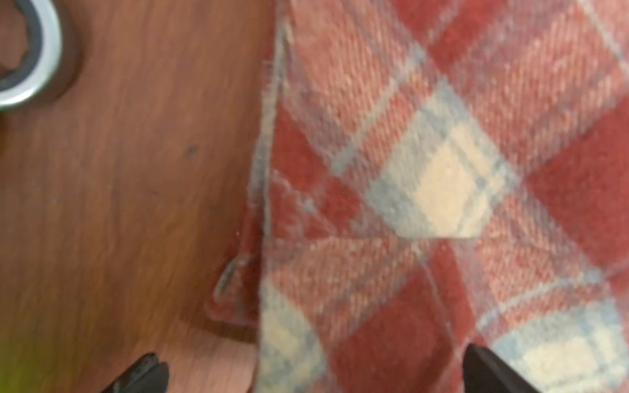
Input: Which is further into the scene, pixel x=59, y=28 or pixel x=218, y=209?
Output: That's pixel x=218, y=209.
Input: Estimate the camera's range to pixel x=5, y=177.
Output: Roughly 0.089m from the viewpoint.
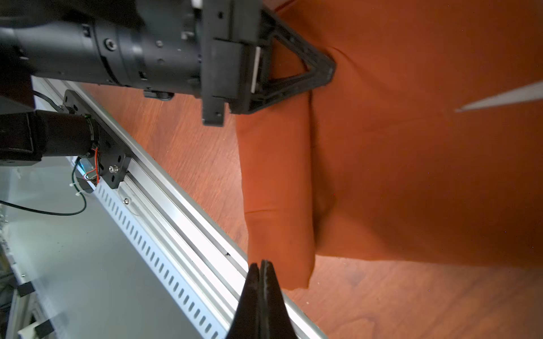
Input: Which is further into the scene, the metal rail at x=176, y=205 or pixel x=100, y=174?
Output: That's pixel x=100, y=174.
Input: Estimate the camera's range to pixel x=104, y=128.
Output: Roughly 0.294m from the viewpoint.
